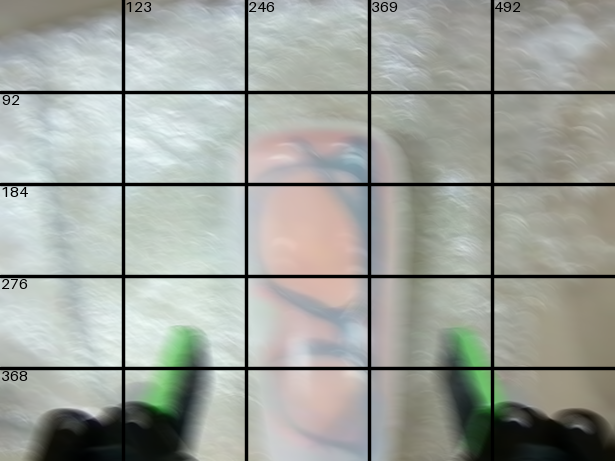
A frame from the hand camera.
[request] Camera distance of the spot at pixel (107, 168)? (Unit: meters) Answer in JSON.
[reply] {"answer_m": 0.176}
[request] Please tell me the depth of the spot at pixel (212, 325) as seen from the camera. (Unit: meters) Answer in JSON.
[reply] {"answer_m": 0.194}
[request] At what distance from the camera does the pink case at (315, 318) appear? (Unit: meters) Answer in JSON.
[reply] {"answer_m": 0.168}
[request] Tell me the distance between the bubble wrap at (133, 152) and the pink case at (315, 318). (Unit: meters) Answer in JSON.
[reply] {"answer_m": 0.105}
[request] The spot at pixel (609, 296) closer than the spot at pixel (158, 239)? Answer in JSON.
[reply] {"answer": true}
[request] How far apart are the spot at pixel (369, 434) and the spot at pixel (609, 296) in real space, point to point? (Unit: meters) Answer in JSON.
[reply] {"answer_m": 0.120}
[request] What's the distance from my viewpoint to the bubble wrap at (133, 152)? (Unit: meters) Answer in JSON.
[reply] {"answer_m": 0.173}
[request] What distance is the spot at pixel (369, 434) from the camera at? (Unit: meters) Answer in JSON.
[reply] {"answer_m": 0.179}
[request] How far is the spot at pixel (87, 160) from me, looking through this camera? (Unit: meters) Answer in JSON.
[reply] {"answer_m": 0.175}
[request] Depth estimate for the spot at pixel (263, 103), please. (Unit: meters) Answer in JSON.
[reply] {"answer_m": 0.162}
